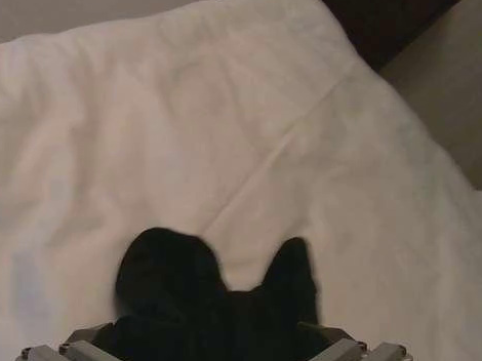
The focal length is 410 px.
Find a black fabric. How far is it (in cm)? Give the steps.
Location: (181, 317)
Endpoints: (116, 293), (316, 308)
Apparent size = √((316 - 116)² + (308 - 293)²) = 201 px
Actual size ≈ 15.2 cm
Depth = focal length × actual size / apparent size = 410 × 15.2 / 201 = 31.0 cm
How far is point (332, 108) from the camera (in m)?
0.826
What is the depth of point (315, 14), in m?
1.151
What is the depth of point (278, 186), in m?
0.538
